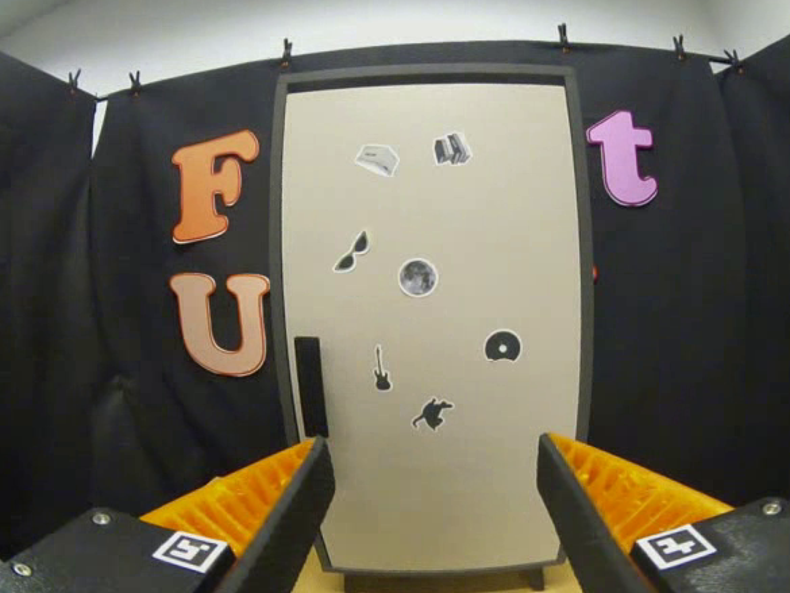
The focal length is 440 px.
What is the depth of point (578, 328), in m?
0.475
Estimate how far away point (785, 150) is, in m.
0.866
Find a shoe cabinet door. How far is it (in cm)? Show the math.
Position in the image: (435, 323)
Edges: (284, 322), (592, 318)
Span in pixels = √((592 − 284)² + (322 − 318)²) = 308 px
True span ≈ 35.0 cm
Depth = focal length × true span / span in pixels = 440 × 35.0 / 308 = 50.0 cm
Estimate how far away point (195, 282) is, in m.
0.995
